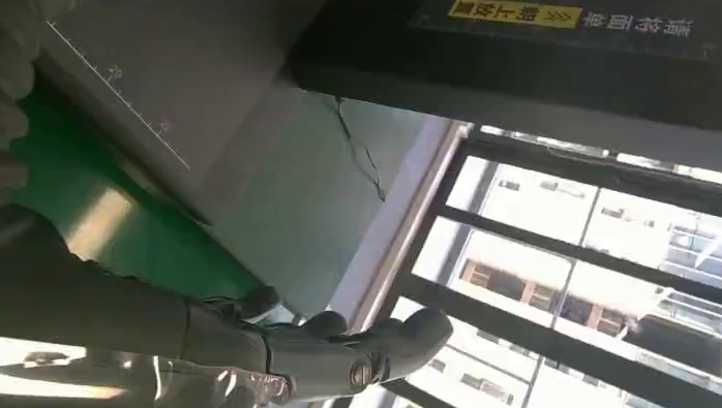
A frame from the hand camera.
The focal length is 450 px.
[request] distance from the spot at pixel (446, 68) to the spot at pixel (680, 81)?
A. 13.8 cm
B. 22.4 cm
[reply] A
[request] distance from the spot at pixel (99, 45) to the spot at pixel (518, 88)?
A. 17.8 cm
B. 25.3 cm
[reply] B
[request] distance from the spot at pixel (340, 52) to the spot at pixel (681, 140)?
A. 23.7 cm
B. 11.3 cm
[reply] A
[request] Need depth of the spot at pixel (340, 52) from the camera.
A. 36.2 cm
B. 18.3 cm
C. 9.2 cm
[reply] A
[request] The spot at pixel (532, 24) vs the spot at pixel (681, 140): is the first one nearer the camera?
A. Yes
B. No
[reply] B
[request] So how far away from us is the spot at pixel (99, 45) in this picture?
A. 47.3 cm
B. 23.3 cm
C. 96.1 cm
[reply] B
